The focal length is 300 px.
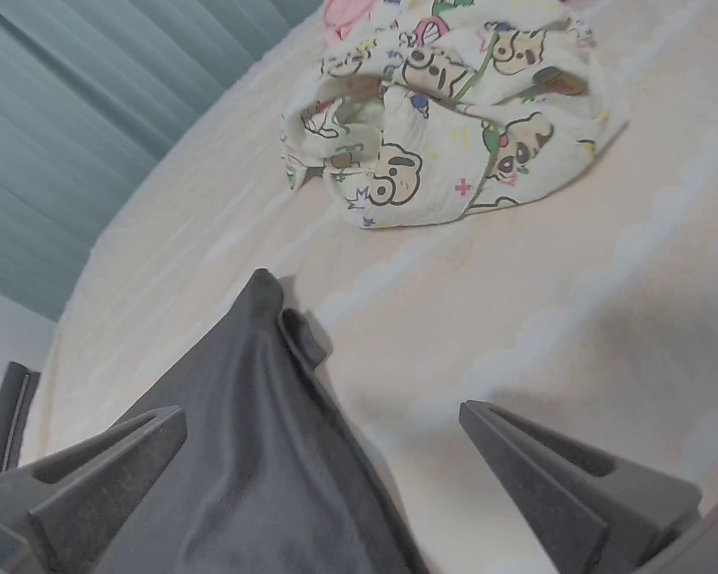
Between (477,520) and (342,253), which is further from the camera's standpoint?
(342,253)

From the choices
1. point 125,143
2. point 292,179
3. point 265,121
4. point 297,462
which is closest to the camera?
point 297,462

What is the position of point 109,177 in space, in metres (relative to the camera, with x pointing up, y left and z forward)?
(0.557, 1.295, 1.182)

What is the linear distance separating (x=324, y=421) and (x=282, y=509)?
0.048 meters

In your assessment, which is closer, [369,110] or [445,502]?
[445,502]

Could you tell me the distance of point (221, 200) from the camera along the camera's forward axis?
36.3cm

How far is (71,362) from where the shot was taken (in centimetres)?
48.0

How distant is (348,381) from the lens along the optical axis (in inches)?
6.13

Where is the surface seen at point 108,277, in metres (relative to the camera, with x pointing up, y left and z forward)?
(0.011, 0.606, 0.582)

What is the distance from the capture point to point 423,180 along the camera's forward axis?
15.6 cm

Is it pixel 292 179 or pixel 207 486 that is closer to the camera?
pixel 207 486

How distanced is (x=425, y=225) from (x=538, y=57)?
0.126 metres

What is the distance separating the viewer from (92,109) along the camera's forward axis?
0.917 m

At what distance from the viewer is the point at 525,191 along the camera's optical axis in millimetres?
137

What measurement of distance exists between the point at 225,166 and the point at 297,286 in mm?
334

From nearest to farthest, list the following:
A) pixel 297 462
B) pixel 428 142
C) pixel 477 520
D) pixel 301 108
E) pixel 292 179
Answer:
pixel 477 520
pixel 297 462
pixel 428 142
pixel 301 108
pixel 292 179

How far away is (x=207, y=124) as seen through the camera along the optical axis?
743mm

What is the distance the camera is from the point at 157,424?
0.070m

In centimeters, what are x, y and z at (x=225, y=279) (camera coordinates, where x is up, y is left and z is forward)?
(0.5, 12.2, 26.1)

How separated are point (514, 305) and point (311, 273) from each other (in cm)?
12.8

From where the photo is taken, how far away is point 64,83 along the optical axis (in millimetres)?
771

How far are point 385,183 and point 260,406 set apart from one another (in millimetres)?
138

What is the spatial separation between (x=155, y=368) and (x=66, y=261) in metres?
2.024
